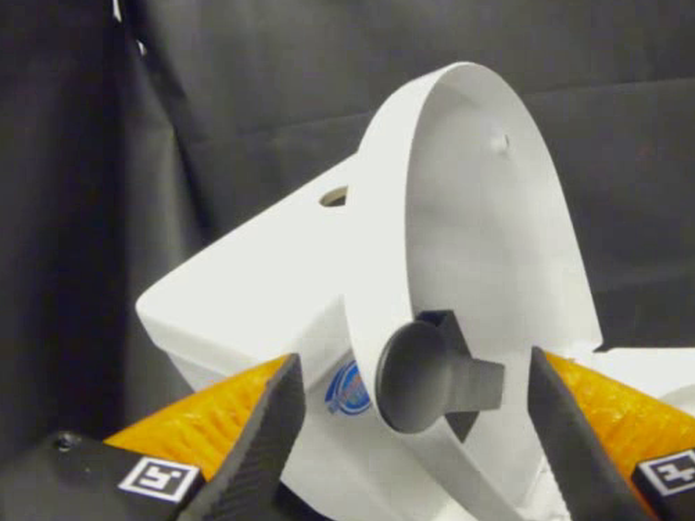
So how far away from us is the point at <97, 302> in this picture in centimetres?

46.0 cm

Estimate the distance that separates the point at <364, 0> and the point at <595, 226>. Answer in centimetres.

50.9 cm

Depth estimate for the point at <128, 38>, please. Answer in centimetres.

53.6 cm

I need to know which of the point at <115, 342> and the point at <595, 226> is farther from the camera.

The point at <595, 226>

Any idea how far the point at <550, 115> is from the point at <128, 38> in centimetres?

62.6 cm

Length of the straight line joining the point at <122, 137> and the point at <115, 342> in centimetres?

29.8 cm

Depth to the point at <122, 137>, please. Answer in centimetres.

53.6 cm

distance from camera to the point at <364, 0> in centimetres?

49.8 cm

